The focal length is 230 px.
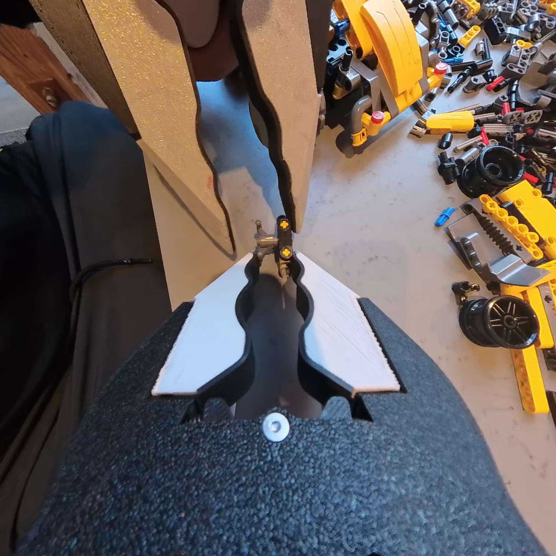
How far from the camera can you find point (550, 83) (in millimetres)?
184

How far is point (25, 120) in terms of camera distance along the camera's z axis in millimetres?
947

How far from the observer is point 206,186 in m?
0.103

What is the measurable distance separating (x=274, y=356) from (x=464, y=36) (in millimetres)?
307

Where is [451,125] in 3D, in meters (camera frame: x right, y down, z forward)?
(0.132, -0.116, 0.177)

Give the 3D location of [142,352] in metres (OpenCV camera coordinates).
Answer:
(-0.042, 0.023, 0.073)

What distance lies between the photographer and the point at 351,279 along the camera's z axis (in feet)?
0.508

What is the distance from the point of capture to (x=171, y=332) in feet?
0.263

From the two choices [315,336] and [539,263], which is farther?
[539,263]

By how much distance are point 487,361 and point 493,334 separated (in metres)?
0.028

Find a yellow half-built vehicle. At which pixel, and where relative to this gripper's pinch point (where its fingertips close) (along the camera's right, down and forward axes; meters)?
(388,60), offset (0.067, -0.118, -0.011)

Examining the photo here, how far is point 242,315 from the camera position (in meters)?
0.091

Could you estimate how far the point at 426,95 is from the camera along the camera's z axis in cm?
18.8

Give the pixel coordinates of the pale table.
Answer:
[361, 270]

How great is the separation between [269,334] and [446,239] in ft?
0.459

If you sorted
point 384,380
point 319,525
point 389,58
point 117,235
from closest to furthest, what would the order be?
1. point 319,525
2. point 384,380
3. point 389,58
4. point 117,235

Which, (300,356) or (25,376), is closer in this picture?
(300,356)

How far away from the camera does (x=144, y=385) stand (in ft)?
0.210

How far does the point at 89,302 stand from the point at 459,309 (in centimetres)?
30.9
